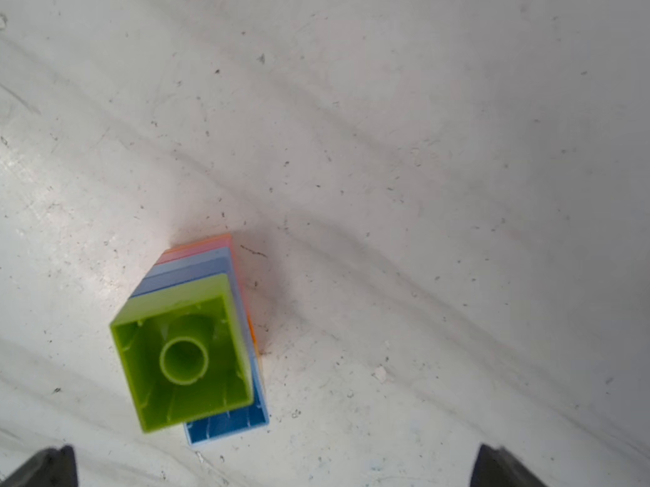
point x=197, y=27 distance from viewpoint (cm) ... 17.2
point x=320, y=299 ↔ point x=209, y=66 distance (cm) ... 11.2
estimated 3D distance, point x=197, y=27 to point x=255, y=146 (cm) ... 5.2
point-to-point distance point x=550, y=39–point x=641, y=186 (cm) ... 8.5
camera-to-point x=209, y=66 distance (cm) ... 17.6
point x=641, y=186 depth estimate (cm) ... 23.0
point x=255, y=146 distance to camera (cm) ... 18.6
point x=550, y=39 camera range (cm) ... 20.5
